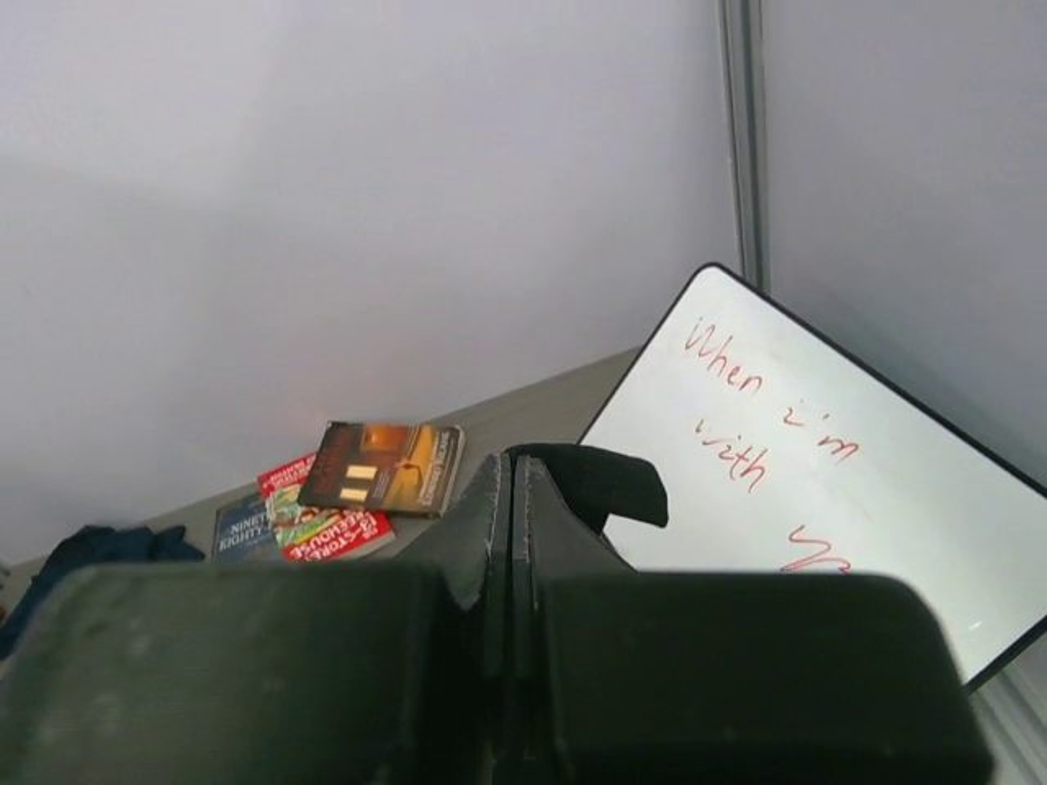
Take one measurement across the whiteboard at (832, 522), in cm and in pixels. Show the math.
Real size ≈ 41.0 cm
Edge pixels: (624, 379), (1017, 650)
Size in pixels = √((1017 - 624)² + (650 - 379)²) = 477 px
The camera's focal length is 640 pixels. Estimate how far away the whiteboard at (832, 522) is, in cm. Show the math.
Depth = focal length × real size / size in pixels = 640 × 41.0 / 477 = 55.0 cm
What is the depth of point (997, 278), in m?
0.430
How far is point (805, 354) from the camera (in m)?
0.550
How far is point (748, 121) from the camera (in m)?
0.690
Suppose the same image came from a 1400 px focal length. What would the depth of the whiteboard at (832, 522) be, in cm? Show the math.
Depth = focal length × real size / size in pixels = 1400 × 41.0 / 477 = 120.3 cm
